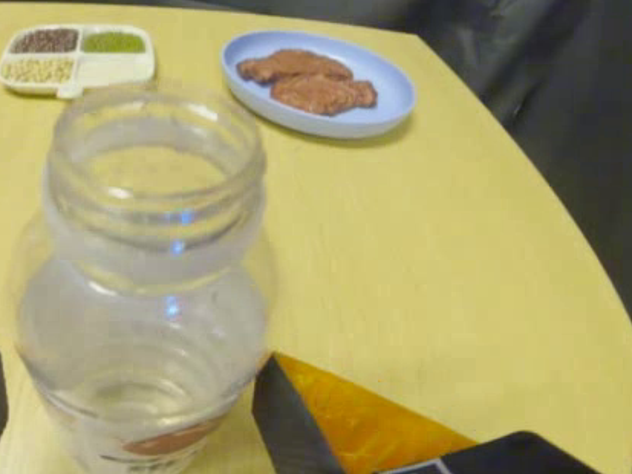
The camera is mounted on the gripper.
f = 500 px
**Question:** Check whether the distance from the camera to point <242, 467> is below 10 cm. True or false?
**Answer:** false

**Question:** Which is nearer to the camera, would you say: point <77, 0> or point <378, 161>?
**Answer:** point <378, 161>

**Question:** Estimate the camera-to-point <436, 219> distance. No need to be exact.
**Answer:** approx. 37 cm

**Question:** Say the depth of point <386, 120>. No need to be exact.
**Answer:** approx. 41 cm

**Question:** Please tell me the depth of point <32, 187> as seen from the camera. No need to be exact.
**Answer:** approx. 30 cm

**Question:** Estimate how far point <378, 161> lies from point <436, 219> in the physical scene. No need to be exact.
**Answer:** approx. 8 cm

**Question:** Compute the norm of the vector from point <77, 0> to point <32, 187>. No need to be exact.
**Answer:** approx. 53 cm

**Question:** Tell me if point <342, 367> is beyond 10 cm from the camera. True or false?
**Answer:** true

